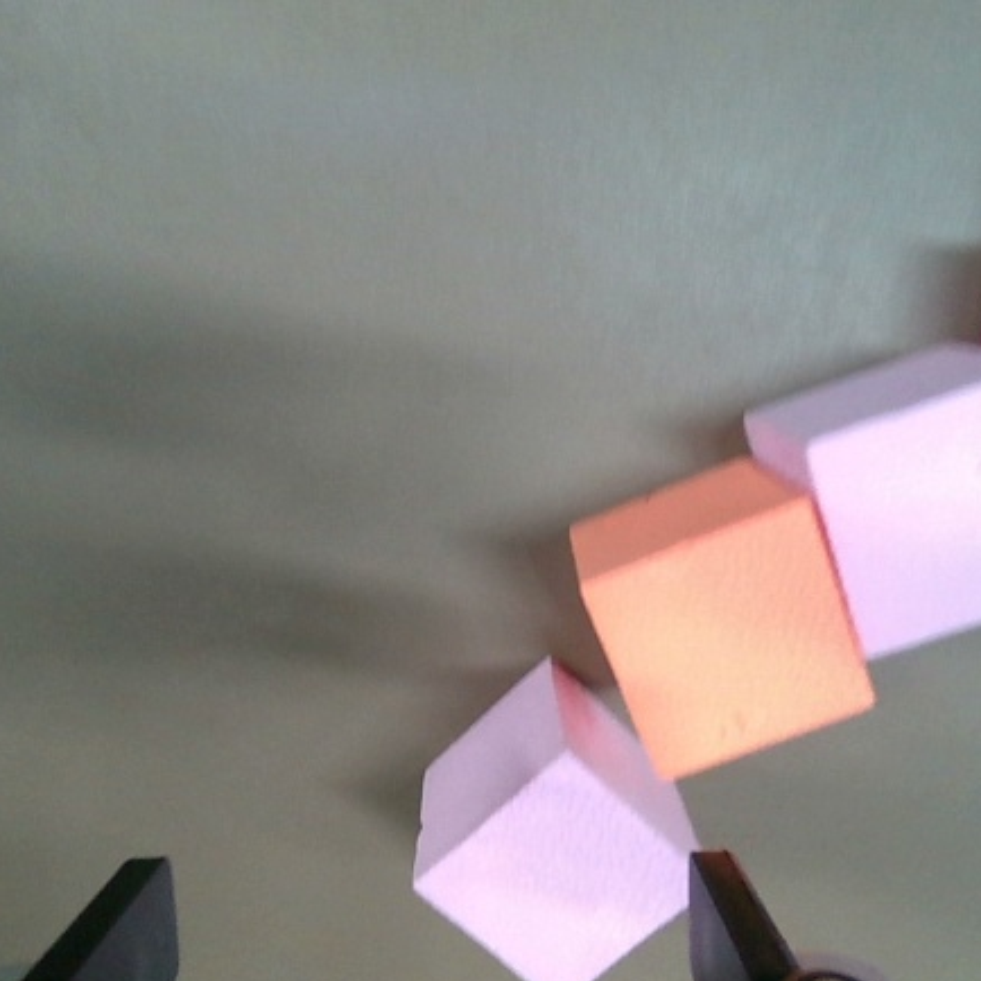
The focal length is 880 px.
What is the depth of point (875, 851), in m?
0.305
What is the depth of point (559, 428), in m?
0.267
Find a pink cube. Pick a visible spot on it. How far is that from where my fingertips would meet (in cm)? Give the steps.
Where the fingertips would meet: pixel (433, 864), depth: about 16.4 cm
Pink cube: pixel (554, 860), depth: about 23.5 cm
Forward = object depth - fingertip depth = 23.5 - 16.4 = 7.1 cm
Right of the fingertips: about 2.8 cm
Down from the fingertips: about 2.5 cm
Distance = sqrt(forward^2 + right^2 + down^2) = sqrt(7.1^2 + 2.8^2 + 2.5^2) = 8.0 cm
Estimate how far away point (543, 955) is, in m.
0.243
